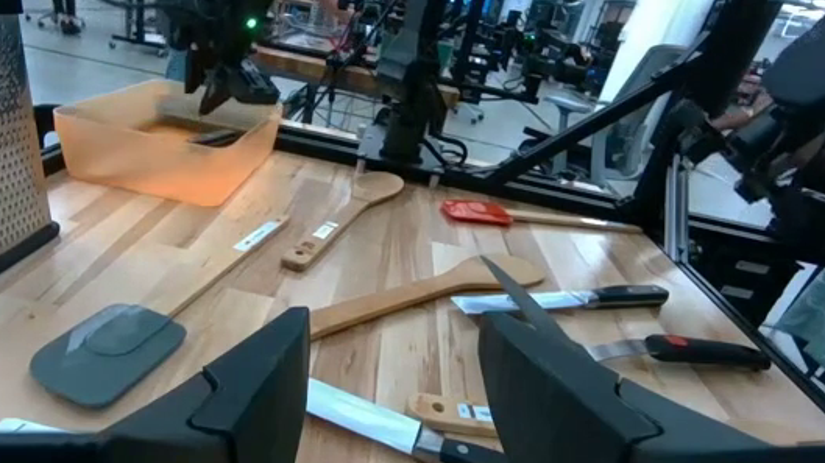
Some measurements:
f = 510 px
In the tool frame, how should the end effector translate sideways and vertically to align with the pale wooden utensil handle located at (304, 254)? Go 5.8 centimetres left and 10.8 centimetres down.
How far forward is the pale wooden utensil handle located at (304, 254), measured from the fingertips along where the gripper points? 35.1 centimetres forward.
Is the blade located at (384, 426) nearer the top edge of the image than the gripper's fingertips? No.
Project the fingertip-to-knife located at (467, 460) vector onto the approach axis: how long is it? Approximately 12.8 centimetres.
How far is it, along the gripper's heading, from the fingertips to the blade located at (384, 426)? About 15.0 centimetres, forward only.
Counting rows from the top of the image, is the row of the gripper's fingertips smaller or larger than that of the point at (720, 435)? The row number is smaller for the gripper's fingertips.
